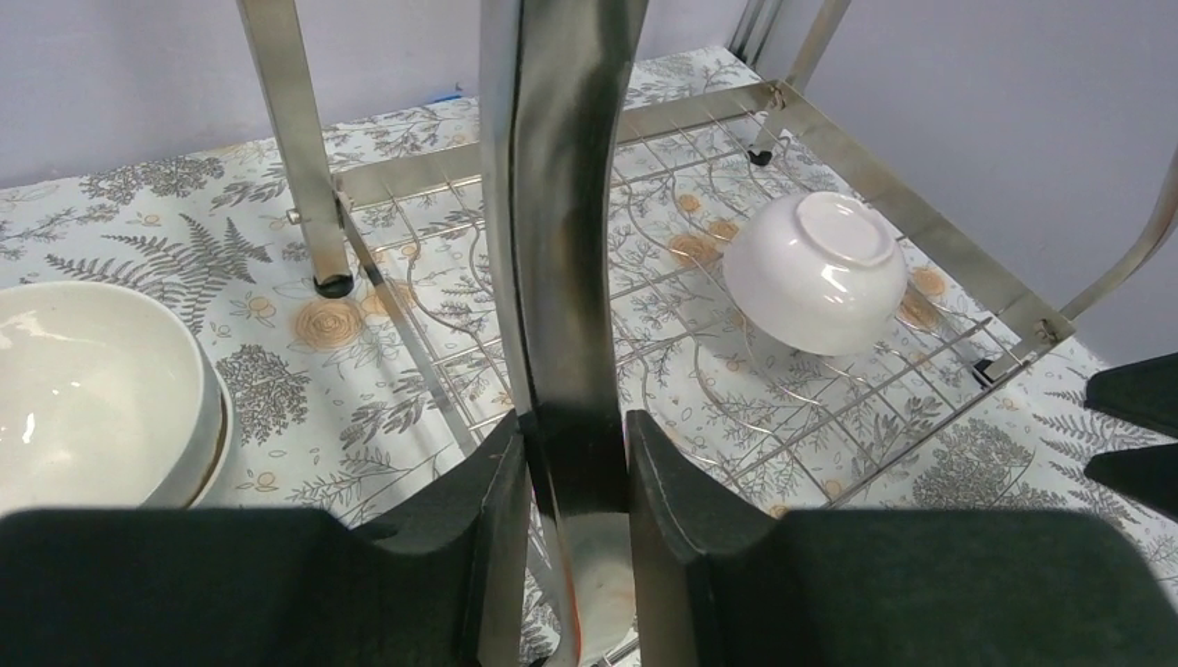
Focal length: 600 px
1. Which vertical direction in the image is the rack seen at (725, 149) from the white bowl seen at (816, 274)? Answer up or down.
up
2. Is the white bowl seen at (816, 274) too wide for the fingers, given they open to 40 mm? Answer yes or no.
Yes
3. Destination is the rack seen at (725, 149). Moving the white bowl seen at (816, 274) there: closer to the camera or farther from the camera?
farther
